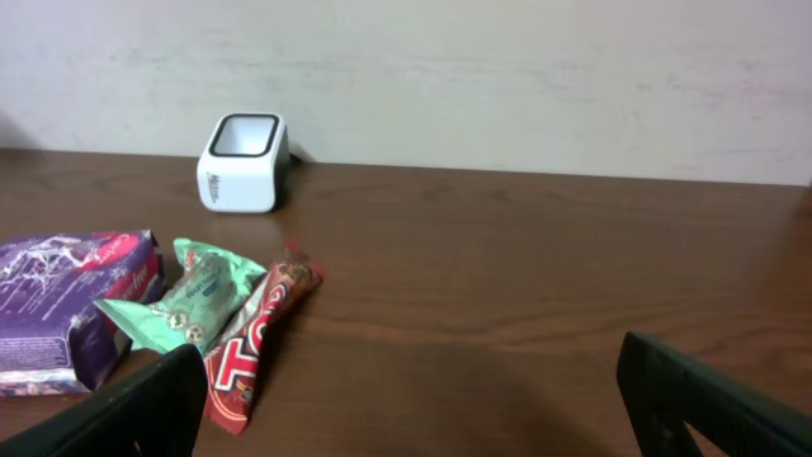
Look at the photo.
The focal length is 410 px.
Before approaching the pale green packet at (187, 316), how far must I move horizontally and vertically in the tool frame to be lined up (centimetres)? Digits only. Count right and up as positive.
[-15.0, -10.3]
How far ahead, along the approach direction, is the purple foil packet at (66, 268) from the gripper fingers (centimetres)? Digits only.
18.3
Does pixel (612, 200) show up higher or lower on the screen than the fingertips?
higher
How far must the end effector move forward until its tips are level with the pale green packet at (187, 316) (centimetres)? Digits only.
15.9
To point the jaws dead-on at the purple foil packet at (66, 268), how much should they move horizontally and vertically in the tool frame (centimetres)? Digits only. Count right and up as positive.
[-24.5, -7.9]
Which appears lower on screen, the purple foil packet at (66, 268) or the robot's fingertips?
the robot's fingertips
